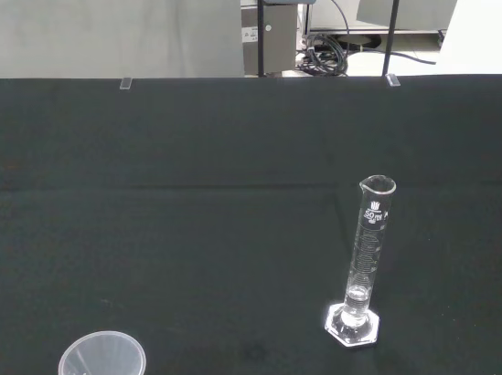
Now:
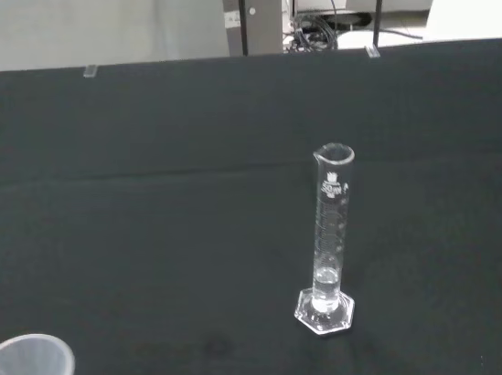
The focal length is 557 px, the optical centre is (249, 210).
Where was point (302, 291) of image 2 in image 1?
[331, 305]
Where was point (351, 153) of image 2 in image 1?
[393, 185]
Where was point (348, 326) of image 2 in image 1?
[374, 340]
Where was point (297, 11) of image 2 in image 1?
[310, 29]
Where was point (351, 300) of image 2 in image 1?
[377, 317]
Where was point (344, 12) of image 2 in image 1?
[356, 32]
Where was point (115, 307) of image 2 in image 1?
[159, 310]
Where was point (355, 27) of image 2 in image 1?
[365, 48]
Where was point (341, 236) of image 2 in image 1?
[376, 258]
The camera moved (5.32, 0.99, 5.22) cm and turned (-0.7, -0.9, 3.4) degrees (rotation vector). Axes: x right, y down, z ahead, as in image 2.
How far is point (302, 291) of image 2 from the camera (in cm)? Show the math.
Match in image 1: (331, 305)
Lens distortion: small
With the camera's turn undone = (331, 305) rotated by (0.7, 0.9, -3.4) degrees = (345, 293)
Parallax in x = 345 − 302 = 43 px
Pixels from centre = 345 − 249 = 96 px
Depth = (focal length × move right − pixels from centre × move ahead) / parallax = (557 × 5.32 − 96 × 5.22) / 43 = (2963.24 − 501.12) / 43 = 2462.12 / 43 = 57.3 cm
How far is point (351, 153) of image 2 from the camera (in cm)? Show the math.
Match in image 1: (393, 185)
Lens distortion: small
With the camera's turn undone = (393, 185) rotated by (0.7, 0.9, -3.4) degrees = (401, 169)
Parallax in x = 401 − 351 = 50 px
Pixels from centre = 401 − 249 = 152 px
Depth = (focal length × move right − pixels from centre × move ahead) / parallax = (557 × 5.32 − 152 × 5.22) / 50 = (2963.24 − 793.44) / 50 = 2169.8 / 50 = 43.4 cm
